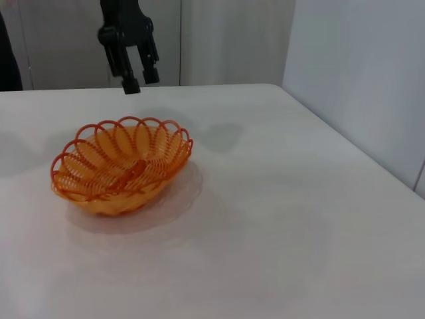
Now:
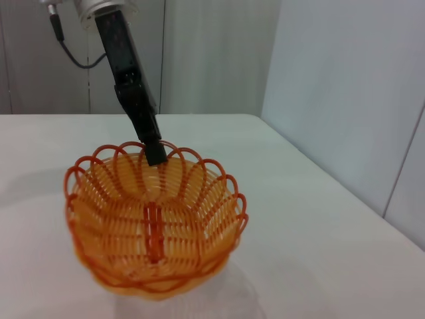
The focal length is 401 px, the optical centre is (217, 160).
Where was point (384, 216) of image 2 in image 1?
[412, 189]
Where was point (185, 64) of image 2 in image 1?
[203, 33]
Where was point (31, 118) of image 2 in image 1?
[43, 94]
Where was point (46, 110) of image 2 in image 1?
[66, 86]
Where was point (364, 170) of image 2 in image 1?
[391, 139]
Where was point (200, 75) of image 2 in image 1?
[219, 44]
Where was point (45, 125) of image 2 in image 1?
[57, 101]
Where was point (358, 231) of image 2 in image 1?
[383, 205]
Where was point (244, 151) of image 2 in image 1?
[261, 122]
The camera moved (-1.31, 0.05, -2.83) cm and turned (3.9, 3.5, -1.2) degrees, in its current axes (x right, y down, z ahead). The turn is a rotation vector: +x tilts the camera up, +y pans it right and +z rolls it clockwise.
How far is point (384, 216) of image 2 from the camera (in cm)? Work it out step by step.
Same point in image 1: (412, 189)
Lens distortion: small
With the camera's turn undone = (412, 189) rotated by (-3.9, -3.5, 1.2) degrees = (383, 219)
Parallax in y = 219 - 216 = 3 px, too small to triangulate
Depth ≈ 60.5 cm
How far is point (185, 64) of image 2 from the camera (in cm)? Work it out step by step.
Same point in image 1: (203, 33)
Lens distortion: small
With the camera's turn undone = (203, 33) rotated by (-3.9, -3.5, 1.2) degrees = (181, 62)
Parallax in x = 181 - 185 = -4 px, too small to triangulate
Depth ≈ 175.3 cm
